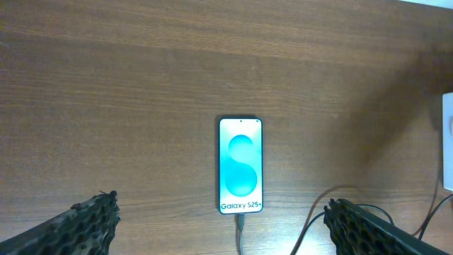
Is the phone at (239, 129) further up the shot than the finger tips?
yes
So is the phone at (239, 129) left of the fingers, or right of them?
right
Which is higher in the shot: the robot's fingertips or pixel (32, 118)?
pixel (32, 118)
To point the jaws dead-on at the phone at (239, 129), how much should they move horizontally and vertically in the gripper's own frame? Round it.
right 1 inch / down 4 inches
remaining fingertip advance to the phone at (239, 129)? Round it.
11 inches
